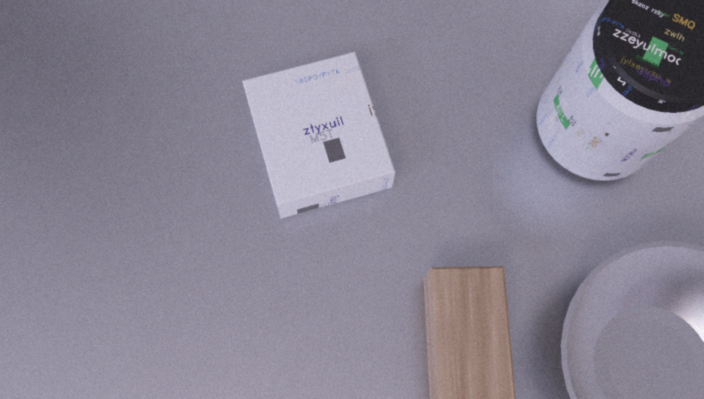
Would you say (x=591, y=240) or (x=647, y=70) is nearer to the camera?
(x=647, y=70)

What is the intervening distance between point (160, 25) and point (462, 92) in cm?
20.2

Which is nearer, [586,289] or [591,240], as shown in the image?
[586,289]

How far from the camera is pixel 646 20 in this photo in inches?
13.41

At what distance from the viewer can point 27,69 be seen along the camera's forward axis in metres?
0.449

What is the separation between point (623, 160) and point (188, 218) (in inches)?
10.05

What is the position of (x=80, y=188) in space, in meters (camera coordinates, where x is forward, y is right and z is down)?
(0.426, -0.165, -0.007)

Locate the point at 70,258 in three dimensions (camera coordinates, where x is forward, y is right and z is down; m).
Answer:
(0.413, -0.166, 0.034)

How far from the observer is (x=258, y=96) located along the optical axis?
41.4 cm

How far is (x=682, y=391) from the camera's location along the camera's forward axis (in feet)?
1.289

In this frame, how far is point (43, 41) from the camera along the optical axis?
0.455 m

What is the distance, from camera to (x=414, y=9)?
1.533 feet

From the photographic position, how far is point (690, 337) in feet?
1.318

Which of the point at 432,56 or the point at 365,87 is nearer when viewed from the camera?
the point at 365,87

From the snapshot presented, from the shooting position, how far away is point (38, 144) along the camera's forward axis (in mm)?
434

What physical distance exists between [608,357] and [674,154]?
5.43 inches
